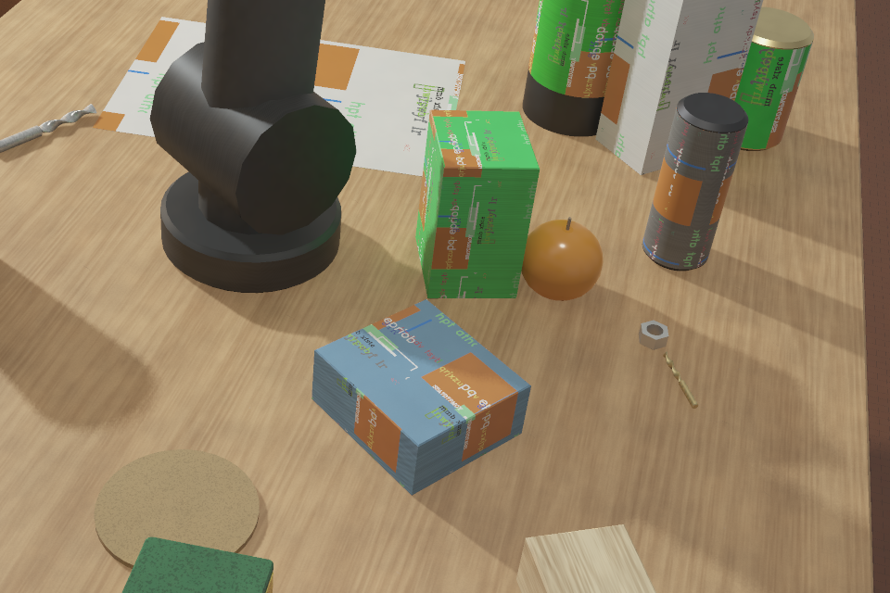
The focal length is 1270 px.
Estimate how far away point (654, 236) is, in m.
0.987
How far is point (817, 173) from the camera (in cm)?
113.4
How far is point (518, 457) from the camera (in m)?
0.821
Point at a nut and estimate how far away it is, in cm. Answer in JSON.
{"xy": [653, 334], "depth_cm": 91.6}
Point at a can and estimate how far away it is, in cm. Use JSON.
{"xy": [693, 180], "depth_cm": 94.0}
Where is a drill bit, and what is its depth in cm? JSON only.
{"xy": [681, 382], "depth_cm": 88.8}
